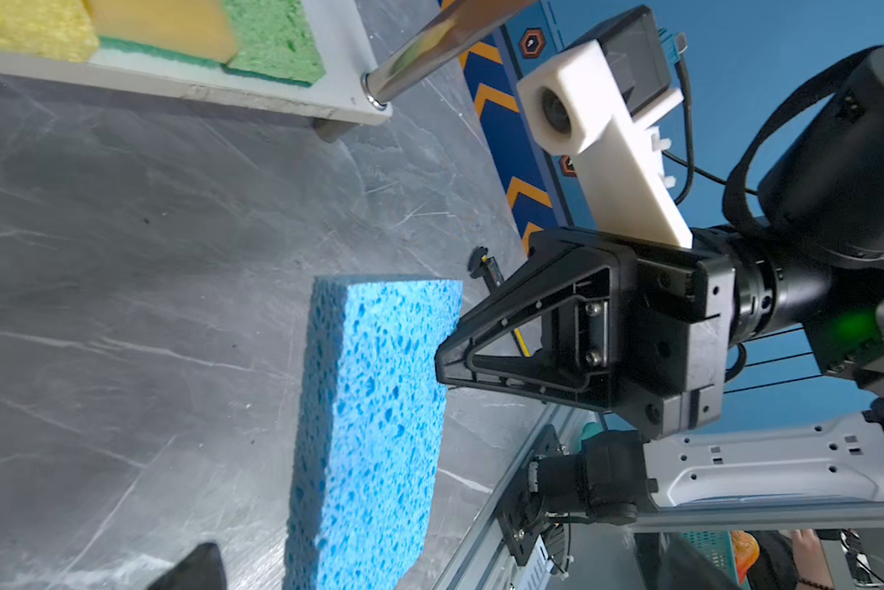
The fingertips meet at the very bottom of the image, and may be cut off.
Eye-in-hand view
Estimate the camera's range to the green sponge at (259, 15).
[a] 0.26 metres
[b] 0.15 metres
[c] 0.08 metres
a
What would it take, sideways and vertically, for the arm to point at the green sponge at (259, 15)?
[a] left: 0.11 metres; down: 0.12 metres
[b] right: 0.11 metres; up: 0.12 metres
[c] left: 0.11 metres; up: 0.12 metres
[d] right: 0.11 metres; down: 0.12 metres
c
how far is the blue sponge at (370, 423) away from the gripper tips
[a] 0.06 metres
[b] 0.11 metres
a
